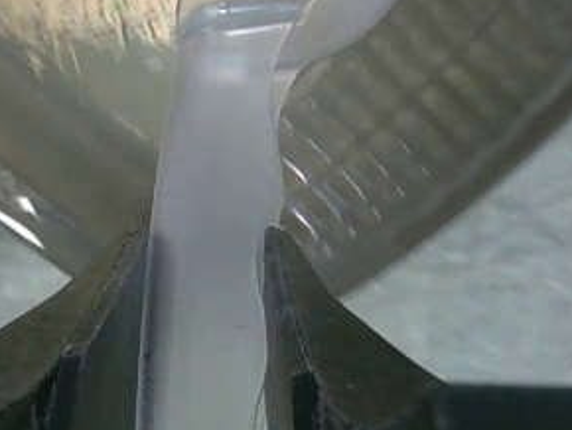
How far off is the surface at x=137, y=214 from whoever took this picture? 25.3 cm
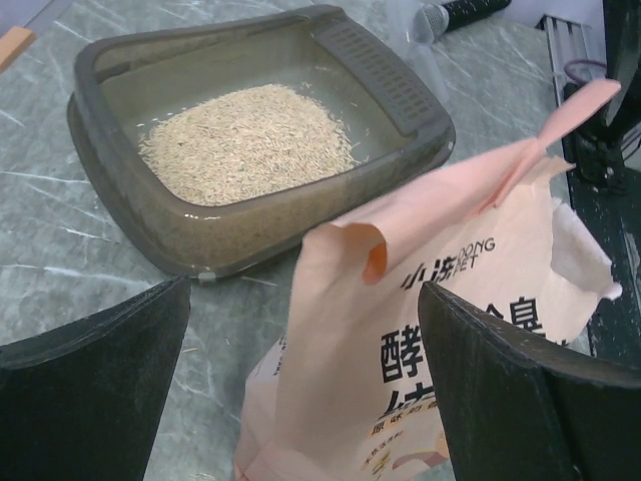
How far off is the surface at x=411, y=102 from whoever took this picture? 42.5 cm
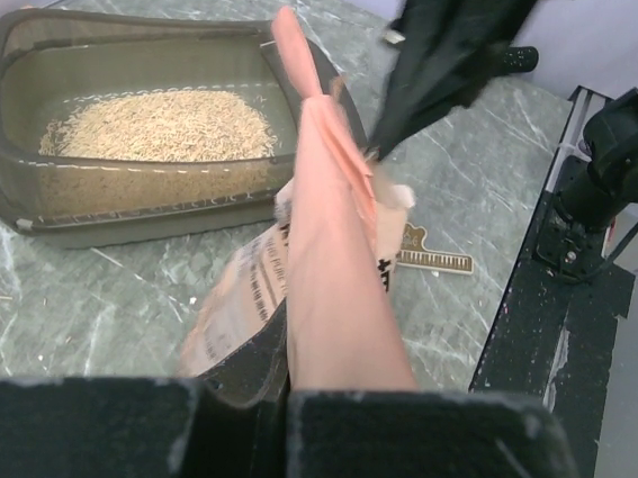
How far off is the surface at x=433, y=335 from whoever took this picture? 41.6 cm
